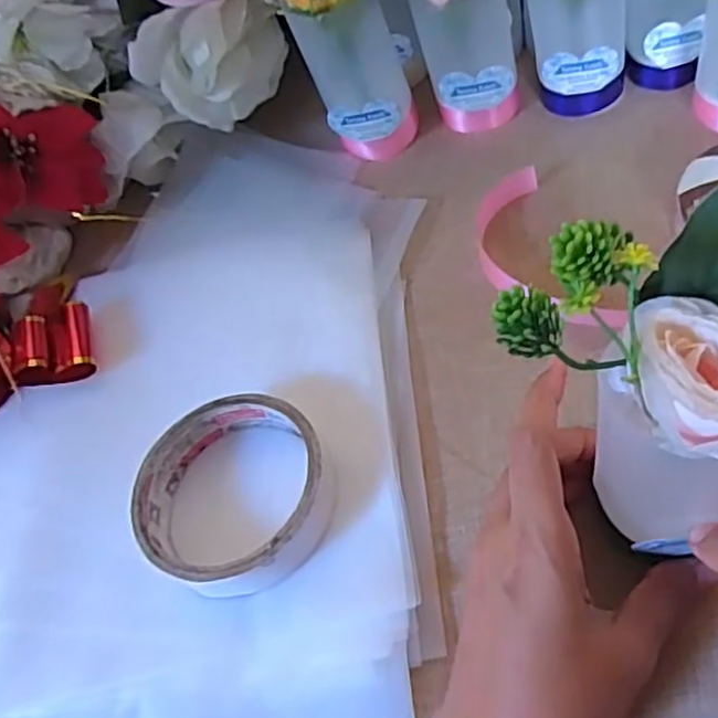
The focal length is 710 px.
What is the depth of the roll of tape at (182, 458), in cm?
32.5
